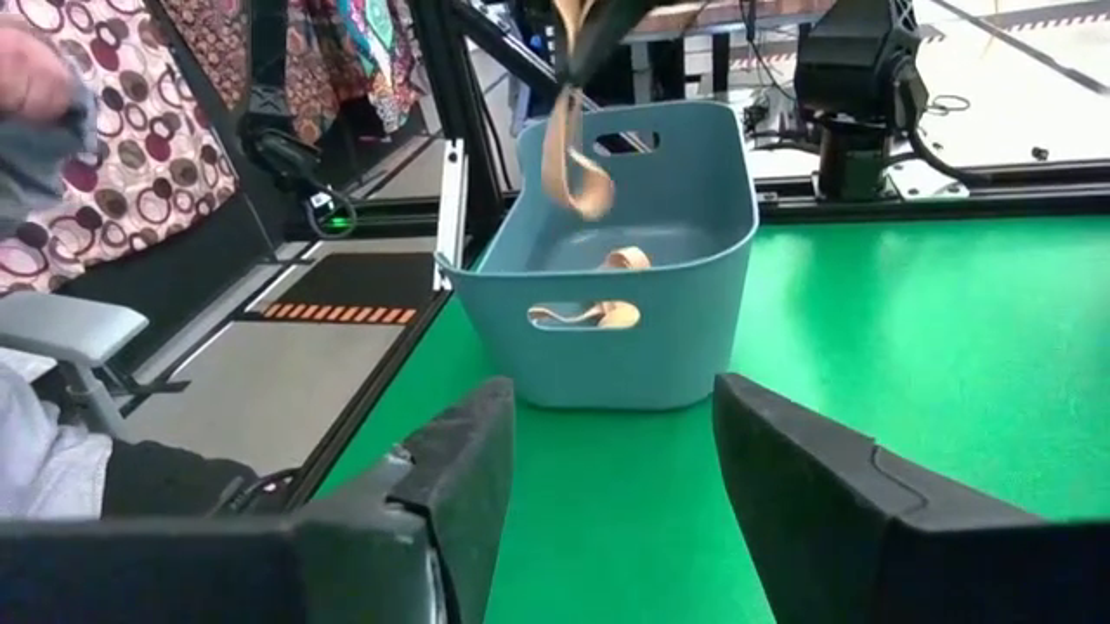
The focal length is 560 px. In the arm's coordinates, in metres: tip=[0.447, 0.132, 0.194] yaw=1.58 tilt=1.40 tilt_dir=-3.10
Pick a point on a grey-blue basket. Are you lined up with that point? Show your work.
Grey-blue basket: at (694, 338)
Going straight down, the gripper lands: below the picture
Error right in the picture ≈ 0.051 m
Error up in the picture ≈ 0.178 m
Picture right, in the arm's axes = (cos(yaw), sin(yaw)) = (cos(1.58), sin(1.58)) = (-0.009, 1.000)
Picture up, in the arm's axes = (-sin(yaw), cos(yaw)) = (-1.000, -0.009)
Move = error right · picture right + error up · picture up = 0.051 · (-0.009, 1.000) + 0.178 · (-1.000, -0.009) = (-0.178, 0.049) m
Goal = tip + move = (0.447, 0.132) + (-0.178, 0.049) = (0.269, 0.181) m
Length of the move = √((-0.178)² + 0.049²) = 0.185 m
Lined up (within 0.02 m)? 0.185 ≥ 0.02, so no
